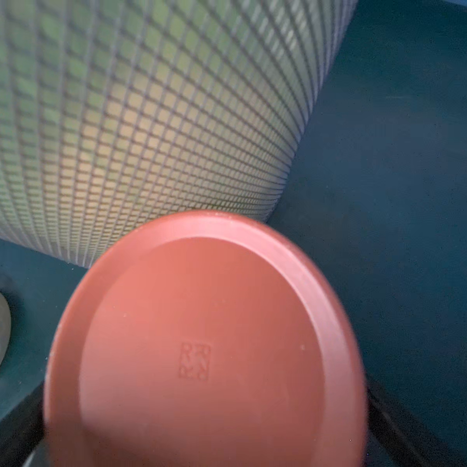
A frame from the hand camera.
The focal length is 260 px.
**Where is the rust lid at <205, 343> relative to my fingertips, in my own frame in centimetres?**
Right by 0.1 cm, up by 3.2 cm, back by 1.6 cm.

